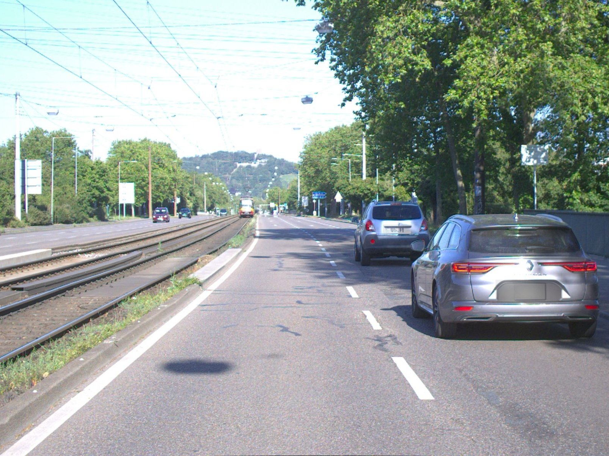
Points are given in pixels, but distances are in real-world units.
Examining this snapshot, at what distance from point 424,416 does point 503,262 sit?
425 cm

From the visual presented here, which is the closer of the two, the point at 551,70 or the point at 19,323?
the point at 19,323

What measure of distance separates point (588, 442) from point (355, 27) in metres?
44.1

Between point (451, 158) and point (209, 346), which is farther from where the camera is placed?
point (451, 158)

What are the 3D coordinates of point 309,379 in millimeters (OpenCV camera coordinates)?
(43, 1345, 11660)

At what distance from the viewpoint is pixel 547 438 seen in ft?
28.6

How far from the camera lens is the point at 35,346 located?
16003mm

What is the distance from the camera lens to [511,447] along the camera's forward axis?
8401 mm

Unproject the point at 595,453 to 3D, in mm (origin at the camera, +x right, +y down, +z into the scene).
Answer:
(1821, 1406, 8150)

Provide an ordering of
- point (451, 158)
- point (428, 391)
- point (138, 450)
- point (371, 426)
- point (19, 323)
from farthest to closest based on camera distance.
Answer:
point (451, 158), point (19, 323), point (428, 391), point (371, 426), point (138, 450)

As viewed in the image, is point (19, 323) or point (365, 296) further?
point (365, 296)

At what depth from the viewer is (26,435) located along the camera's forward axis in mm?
8577

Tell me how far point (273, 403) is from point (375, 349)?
406cm

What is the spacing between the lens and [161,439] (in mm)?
8576

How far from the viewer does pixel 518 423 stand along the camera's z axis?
367 inches

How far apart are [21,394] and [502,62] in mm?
34973

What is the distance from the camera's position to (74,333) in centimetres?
1653

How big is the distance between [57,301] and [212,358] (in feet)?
32.6

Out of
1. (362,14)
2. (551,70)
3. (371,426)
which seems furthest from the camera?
(362,14)

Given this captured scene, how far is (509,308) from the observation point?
13.5 metres

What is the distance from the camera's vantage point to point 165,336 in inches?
598

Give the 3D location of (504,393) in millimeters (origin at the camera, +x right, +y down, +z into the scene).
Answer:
(1669, 1371, 10849)

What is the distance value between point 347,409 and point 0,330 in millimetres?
9172
